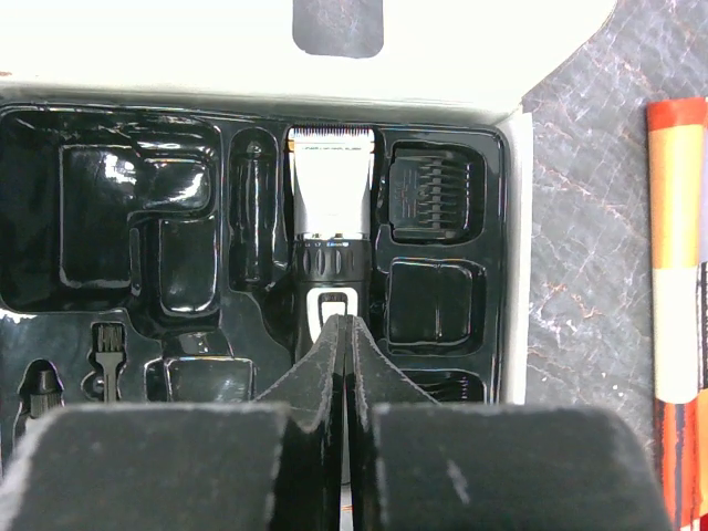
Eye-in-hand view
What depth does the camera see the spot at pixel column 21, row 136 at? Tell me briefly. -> Looks like 20.6 cm.
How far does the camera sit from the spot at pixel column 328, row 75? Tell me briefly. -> 20.8 cm.
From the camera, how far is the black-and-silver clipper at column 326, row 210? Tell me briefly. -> It's 22.3 cm away.
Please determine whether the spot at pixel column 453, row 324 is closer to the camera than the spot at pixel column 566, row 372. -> Yep.
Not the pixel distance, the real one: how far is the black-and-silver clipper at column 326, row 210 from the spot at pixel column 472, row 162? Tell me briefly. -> ~8.2 cm
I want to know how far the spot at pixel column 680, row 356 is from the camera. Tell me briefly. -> It's about 29.2 cm away.
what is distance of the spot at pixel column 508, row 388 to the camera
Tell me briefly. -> Around 23.2 cm.
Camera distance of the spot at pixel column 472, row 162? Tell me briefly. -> Estimated at 23.0 cm.
